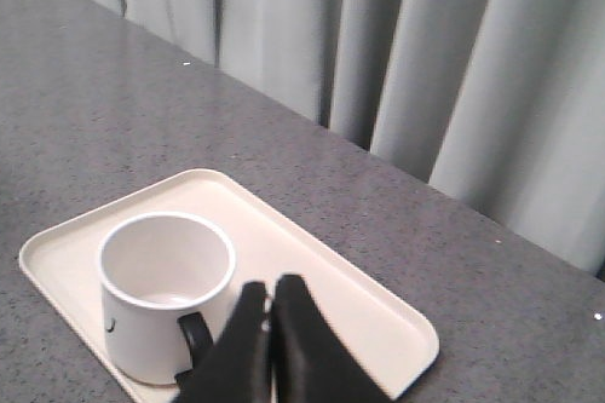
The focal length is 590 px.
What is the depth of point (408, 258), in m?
0.574
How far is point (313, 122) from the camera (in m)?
0.773
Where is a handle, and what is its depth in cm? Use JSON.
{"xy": [192, 326], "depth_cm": 37.9}
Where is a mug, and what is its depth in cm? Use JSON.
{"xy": [166, 264], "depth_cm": 46.6}
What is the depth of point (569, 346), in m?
0.506
